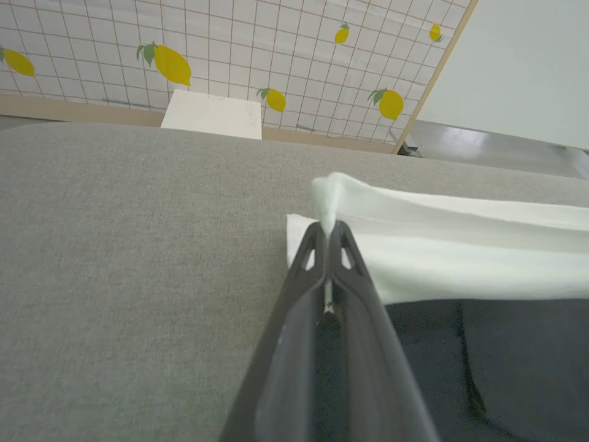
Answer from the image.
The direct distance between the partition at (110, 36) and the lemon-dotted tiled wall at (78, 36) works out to 68 millimetres.
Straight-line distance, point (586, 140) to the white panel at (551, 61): 579 millimetres.
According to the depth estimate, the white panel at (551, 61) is 969 millimetres from the camera.
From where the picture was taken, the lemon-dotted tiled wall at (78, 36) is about 673 millimetres away.
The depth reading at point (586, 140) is 1270 millimetres.
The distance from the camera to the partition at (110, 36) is 678 millimetres.
